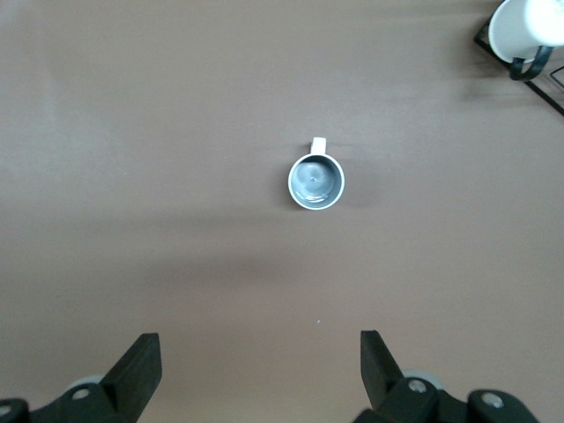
[request] Estimate the real-world distance between the spot at (496, 364) and the spot at (477, 255). [cm]
[reply] 22.2
[request] Of the spot at (489, 92) and the spot at (32, 324), which one is farther from the camera?
[reply] spot at (32, 324)
[request] Distance of the spot at (530, 382) from the lens (cm)?
[reply] 64.8
[request] I want to know how far the spot at (496, 364) is from the camera. [cm]
[reply] 64.5
